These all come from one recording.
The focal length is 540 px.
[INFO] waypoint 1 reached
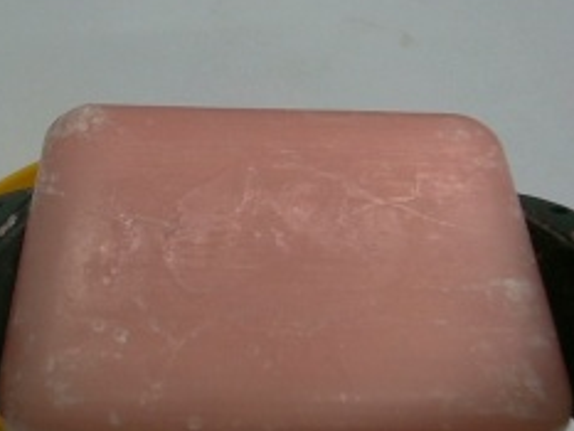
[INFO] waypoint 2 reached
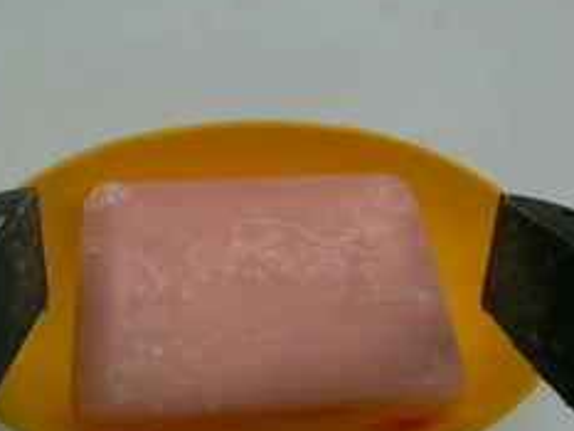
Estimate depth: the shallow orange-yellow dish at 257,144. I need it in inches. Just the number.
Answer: 5
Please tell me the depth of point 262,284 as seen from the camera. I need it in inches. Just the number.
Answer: 4
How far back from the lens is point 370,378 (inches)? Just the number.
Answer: 4
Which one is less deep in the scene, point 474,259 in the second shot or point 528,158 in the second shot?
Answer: point 474,259 in the second shot
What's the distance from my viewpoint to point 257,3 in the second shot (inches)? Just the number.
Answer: 9
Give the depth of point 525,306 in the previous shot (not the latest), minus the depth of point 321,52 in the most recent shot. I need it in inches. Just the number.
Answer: -5
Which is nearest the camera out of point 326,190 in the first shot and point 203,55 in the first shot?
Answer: point 326,190 in the first shot
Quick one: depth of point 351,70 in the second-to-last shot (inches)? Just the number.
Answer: 9
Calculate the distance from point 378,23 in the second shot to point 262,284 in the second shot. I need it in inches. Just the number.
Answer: 6
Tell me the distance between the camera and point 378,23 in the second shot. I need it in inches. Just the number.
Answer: 9
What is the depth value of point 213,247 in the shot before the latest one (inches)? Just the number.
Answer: 3
